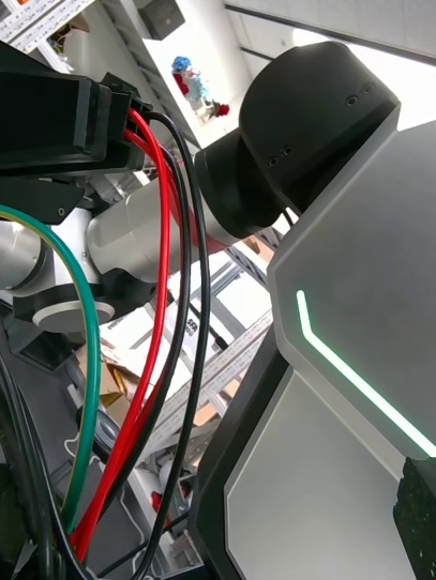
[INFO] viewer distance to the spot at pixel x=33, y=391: 254.7 cm
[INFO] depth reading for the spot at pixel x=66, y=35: 226.1 cm
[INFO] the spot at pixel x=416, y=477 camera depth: 9.6 cm
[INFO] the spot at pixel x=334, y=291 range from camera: 18.3 cm
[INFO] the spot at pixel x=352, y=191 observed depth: 19.2 cm
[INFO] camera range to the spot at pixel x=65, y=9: 198.8 cm
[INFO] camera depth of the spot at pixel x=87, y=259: 41.8 cm
